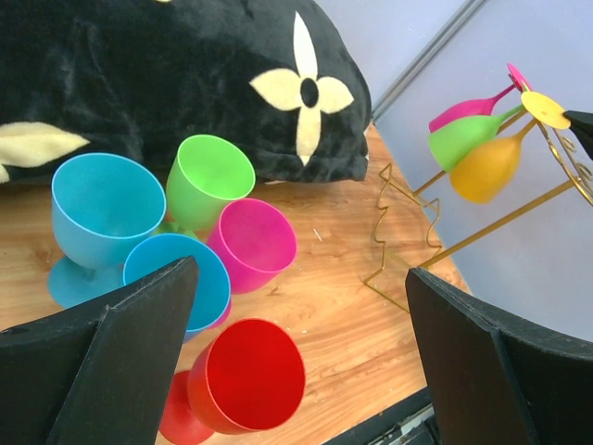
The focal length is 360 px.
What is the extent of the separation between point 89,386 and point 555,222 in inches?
35.43

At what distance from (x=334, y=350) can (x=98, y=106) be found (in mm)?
426

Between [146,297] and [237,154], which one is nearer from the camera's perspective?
[146,297]

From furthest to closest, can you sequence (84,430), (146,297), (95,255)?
(95,255), (146,297), (84,430)

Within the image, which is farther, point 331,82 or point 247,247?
point 331,82

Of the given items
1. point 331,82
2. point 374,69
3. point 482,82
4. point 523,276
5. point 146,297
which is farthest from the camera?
point 374,69

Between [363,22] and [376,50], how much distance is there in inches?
3.99

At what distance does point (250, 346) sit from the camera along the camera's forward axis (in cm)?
32.4

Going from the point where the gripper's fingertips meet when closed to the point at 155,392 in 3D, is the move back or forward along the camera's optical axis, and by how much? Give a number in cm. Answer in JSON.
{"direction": "back", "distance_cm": 3.9}

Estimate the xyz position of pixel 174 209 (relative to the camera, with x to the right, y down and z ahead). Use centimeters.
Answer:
(-13.3, -1.8, 37.8)

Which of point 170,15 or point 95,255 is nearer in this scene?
point 95,255

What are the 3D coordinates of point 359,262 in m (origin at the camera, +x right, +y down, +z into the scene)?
(0.104, 0.068, 0.664)

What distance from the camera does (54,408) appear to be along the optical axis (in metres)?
0.066

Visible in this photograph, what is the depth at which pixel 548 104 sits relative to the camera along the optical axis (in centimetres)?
50.6

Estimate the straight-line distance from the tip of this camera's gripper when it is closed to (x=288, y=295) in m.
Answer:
0.399

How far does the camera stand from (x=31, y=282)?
0.370 metres

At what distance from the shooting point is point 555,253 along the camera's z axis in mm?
762

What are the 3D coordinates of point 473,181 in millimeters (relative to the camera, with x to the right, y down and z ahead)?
(274, -71, 574)

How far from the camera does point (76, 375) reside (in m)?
0.072

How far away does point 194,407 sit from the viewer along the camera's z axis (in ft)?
0.903

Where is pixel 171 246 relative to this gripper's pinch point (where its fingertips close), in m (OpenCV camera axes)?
(-0.110, -0.001, 0.157)

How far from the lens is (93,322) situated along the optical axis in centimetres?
8.0

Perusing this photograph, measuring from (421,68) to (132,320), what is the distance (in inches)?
41.33

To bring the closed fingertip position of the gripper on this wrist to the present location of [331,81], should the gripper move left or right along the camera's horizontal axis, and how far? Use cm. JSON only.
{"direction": "right", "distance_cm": 4.0}

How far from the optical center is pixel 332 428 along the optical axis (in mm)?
460

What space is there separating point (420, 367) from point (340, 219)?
29.7 cm

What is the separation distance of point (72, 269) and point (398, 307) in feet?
1.681
